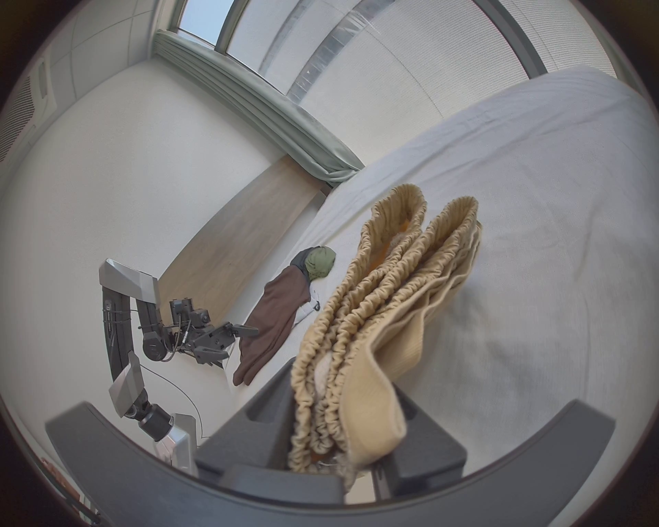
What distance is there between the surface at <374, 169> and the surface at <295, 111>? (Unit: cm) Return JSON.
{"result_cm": 70.6}
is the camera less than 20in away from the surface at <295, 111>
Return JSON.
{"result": false}
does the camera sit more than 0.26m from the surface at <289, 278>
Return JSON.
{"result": true}
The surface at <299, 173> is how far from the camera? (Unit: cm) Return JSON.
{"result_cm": 126.5}
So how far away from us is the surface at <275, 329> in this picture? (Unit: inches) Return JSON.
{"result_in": 18.7}
